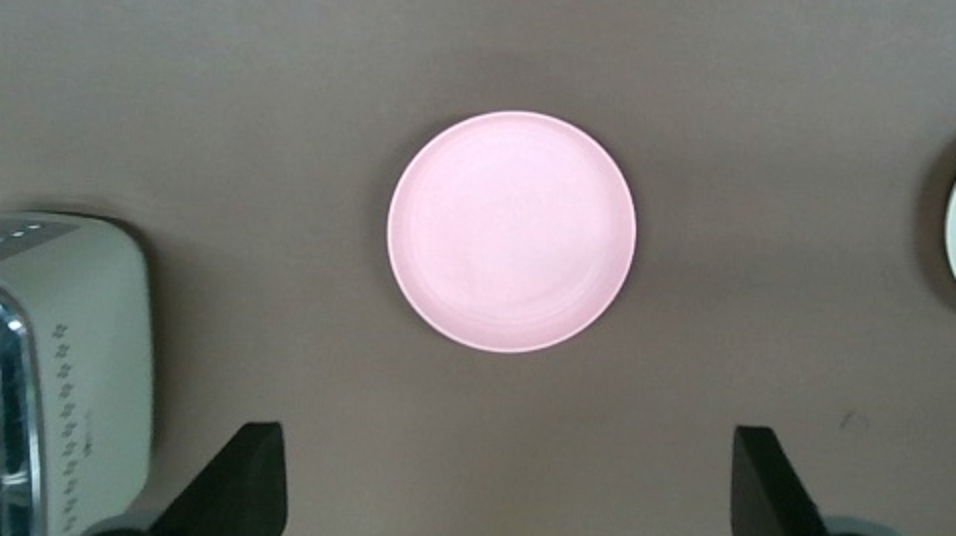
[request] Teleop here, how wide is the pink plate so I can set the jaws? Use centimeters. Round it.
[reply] 20cm
